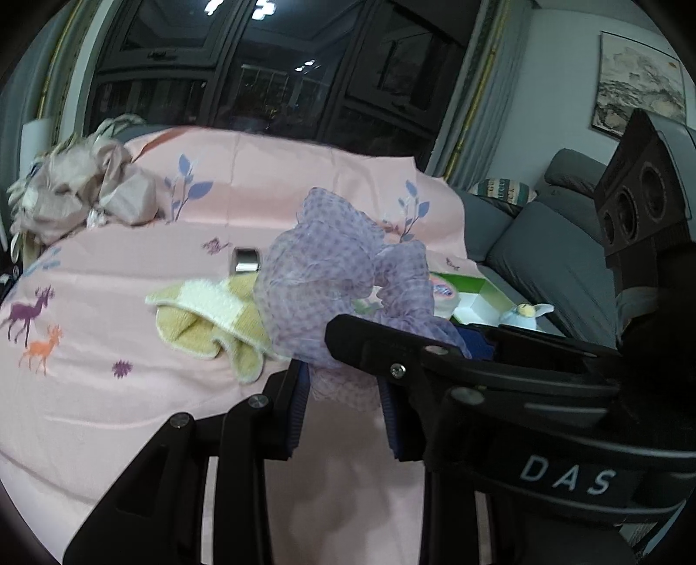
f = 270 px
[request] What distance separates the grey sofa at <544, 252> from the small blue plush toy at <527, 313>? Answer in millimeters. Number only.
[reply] 627
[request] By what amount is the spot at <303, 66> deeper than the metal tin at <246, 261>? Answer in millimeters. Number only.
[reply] 623
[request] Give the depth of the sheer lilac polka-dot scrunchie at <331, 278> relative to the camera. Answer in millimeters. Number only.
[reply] 105
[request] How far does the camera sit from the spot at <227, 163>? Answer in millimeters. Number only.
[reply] 514
